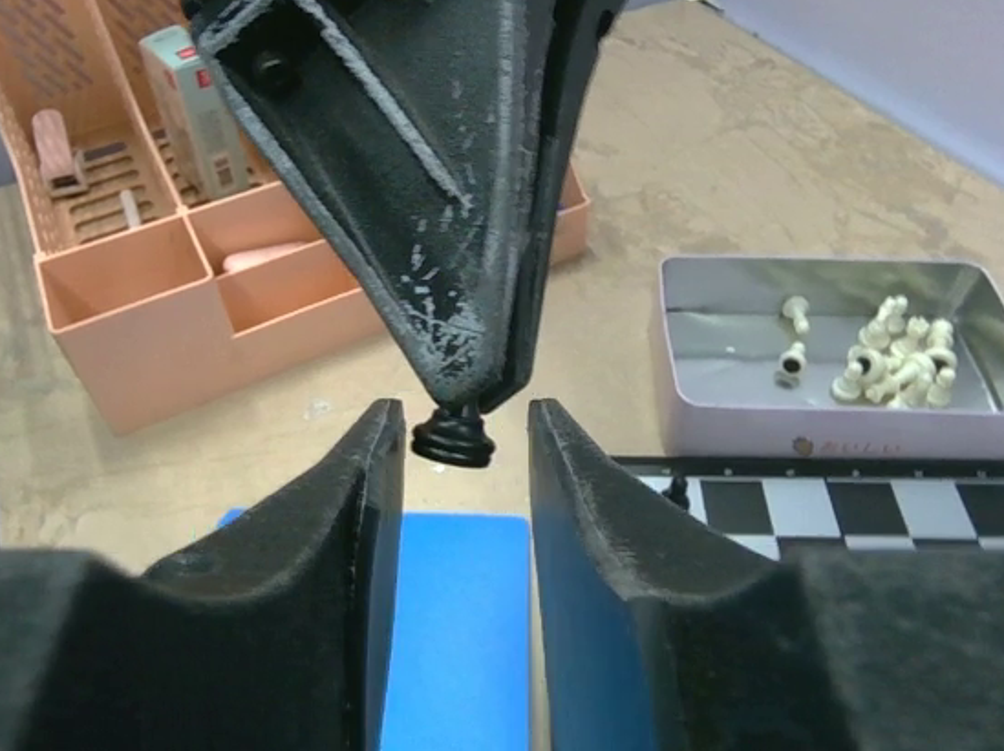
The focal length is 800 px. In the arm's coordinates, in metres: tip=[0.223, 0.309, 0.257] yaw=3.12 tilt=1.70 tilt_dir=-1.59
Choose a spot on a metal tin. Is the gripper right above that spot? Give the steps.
Metal tin: pixel (730, 412)
Where the gripper would land: (465, 413)
Offset right in the image: about 0.119 m
Offset up in the image: about 0.160 m
Image right, in the arm's axes = (cos(yaw), sin(yaw)) = (cos(3.12), sin(3.12)) = (-1.000, 0.022)
Image up, in the arm's axes = (-sin(yaw), cos(yaw)) = (-0.022, -1.000)
Move = offset right * image right + offset up * image up = 0.119 * (-1.000, 0.022) + 0.160 * (-0.022, -1.000) = (-0.123, -0.157) m
Goal = tip + move = (0.223, 0.309) + (-0.123, -0.157) = (0.100, 0.152) m
Distance to move = sqrt((-0.123)^2 + (-0.157)^2) = 0.199 m
Lined up (within 0.02 m)? 0.199 >= 0.02, so no
